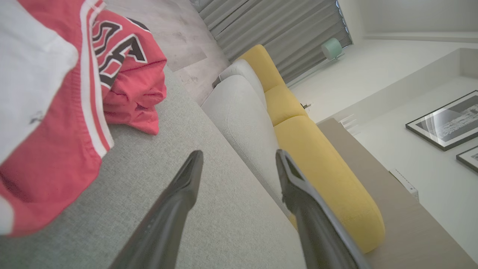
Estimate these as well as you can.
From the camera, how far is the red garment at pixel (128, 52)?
16.9 cm

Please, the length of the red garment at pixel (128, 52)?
10.1 cm

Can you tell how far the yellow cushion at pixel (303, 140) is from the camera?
133.1 cm

